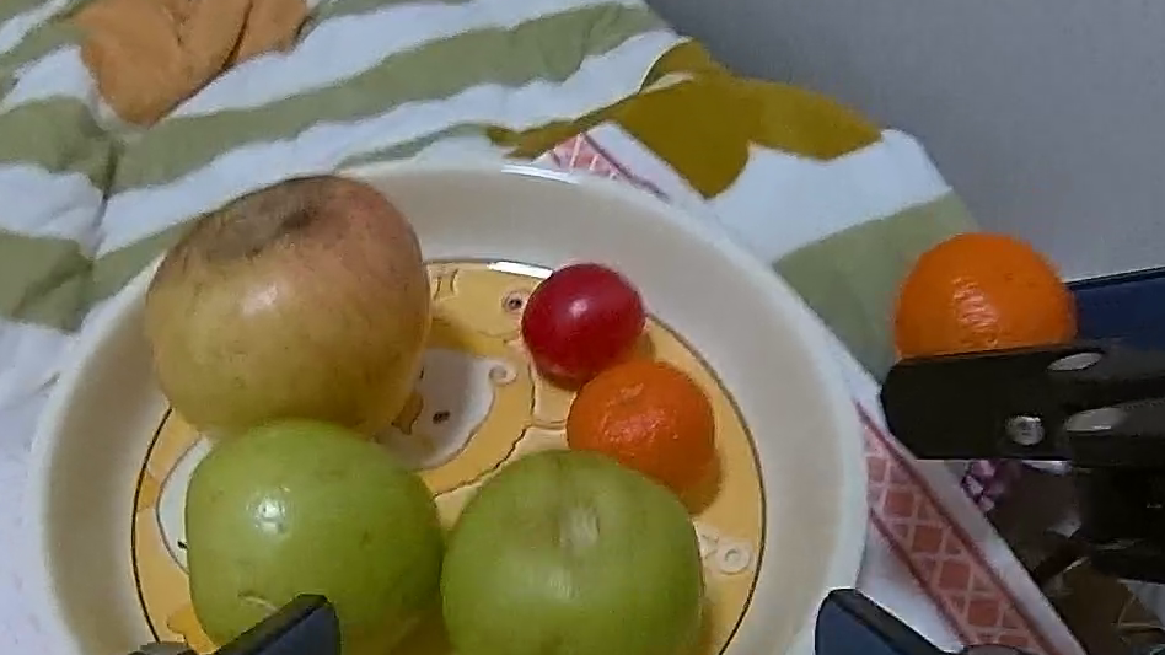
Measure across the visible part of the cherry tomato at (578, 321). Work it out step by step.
Real size ≈ 3.2 cm
Opposite edges: (532, 356), (628, 284)
Size in the image = √((628 - 532)² + (356 - 284)²) = 120 px
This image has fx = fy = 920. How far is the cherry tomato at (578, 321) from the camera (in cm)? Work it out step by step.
Distance = focal length · real size / size in the image = 920 · 3.2 / 120 = 24.5 cm
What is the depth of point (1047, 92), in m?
0.61
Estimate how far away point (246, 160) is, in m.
0.64
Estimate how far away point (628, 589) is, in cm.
16.5
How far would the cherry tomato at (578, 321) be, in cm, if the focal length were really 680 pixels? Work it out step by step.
Distance = focal length · real size / size in the image = 680 · 3.2 / 120 = 18.1 cm
